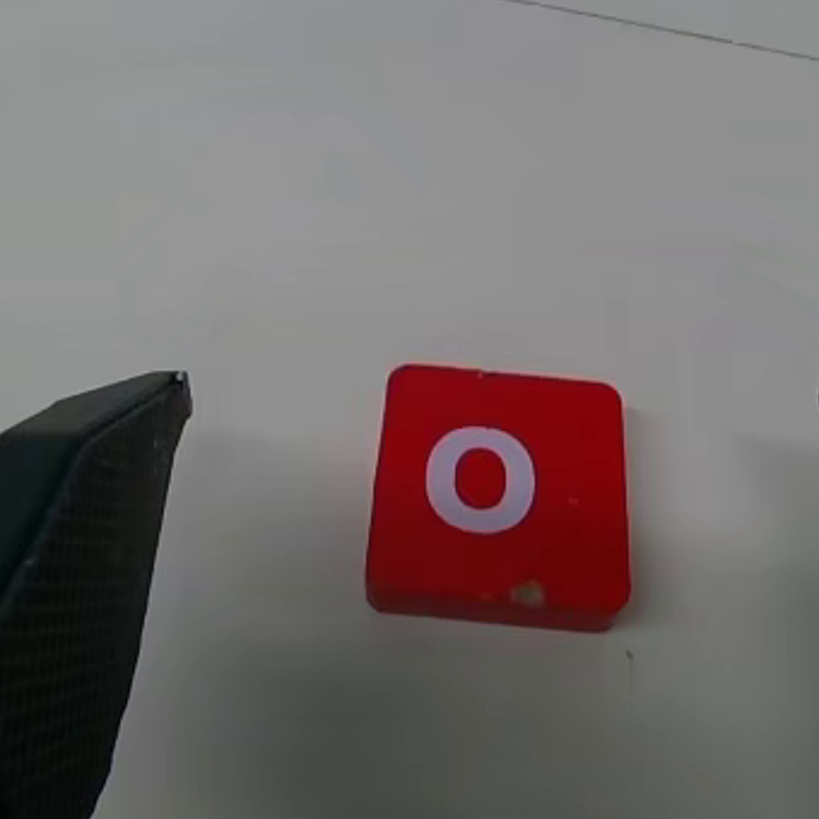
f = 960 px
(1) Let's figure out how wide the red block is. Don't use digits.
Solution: Three centimetres.
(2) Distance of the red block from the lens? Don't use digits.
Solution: Twelve centimetres.
